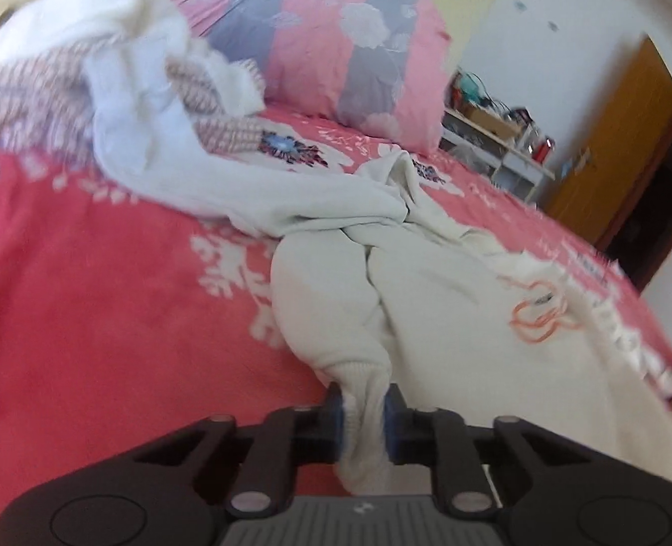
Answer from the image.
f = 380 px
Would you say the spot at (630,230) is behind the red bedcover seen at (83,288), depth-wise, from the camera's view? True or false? true
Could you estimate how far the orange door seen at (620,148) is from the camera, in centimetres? 193.3
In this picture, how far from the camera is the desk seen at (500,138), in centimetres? 203.0
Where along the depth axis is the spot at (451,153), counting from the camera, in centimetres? 197.1
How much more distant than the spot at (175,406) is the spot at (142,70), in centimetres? 14.1
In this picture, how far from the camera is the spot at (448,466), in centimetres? 6.7
